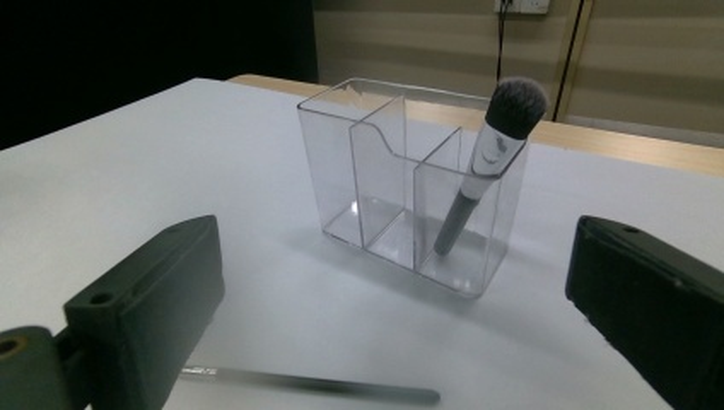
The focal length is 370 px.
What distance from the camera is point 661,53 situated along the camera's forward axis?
1.11m

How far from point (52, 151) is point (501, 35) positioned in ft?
4.28

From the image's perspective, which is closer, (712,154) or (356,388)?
(356,388)

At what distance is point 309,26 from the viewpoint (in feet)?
4.42

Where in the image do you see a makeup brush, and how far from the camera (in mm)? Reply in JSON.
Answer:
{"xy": [487, 161], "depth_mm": 167}

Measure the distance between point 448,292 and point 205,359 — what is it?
0.14 m

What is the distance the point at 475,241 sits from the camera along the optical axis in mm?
198

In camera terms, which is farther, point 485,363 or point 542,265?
point 542,265

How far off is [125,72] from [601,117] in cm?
151.4

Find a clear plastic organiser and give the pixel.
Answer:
(410, 183)

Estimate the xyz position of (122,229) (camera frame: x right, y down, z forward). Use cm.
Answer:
(-20.0, 2.0, 30.8)

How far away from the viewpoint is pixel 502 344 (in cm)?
19.6

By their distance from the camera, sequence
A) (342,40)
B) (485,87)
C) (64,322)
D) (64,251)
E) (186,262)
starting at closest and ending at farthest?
(186,262), (64,322), (64,251), (485,87), (342,40)

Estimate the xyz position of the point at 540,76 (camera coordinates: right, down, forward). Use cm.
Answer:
(64.1, -46.1, 131.1)

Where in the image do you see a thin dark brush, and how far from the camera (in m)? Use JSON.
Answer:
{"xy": [311, 385], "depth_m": 0.186}

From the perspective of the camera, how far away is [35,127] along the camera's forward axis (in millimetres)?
884

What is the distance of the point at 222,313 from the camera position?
22.8 centimetres

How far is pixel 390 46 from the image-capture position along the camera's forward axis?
5.051 ft

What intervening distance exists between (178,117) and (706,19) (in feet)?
4.50

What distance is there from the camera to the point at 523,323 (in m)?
0.20
